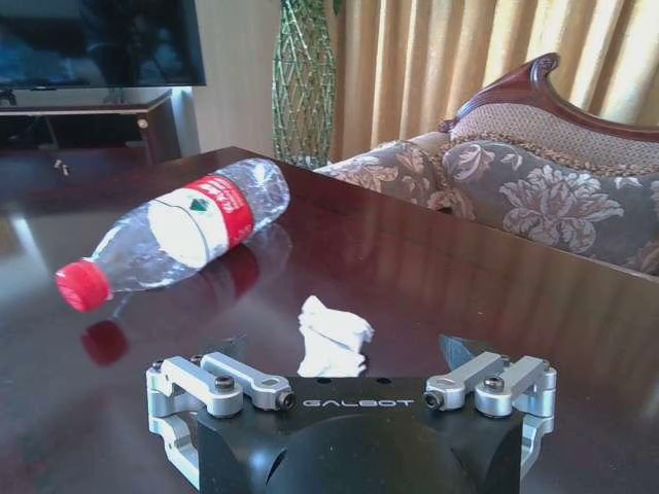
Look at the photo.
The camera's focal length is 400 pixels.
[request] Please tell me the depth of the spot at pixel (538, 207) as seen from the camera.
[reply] The range from the camera to the spot at pixel (538, 207) is 1.186m.
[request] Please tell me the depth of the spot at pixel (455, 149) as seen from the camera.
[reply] The range from the camera to the spot at pixel (455, 149) is 1.336m.
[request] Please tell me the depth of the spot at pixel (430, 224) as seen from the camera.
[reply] The range from the camera to the spot at pixel (430, 224) is 0.402m.
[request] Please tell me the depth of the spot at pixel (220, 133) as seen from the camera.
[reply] The range from the camera to the spot at pixel (220, 133) is 2.597m.
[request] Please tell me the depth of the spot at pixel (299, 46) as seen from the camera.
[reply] The range from the camera to the spot at pixel (299, 46) is 1.769m.
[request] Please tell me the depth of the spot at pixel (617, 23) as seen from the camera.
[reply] The range from the camera to the spot at pixel (617, 23) is 1.569m.
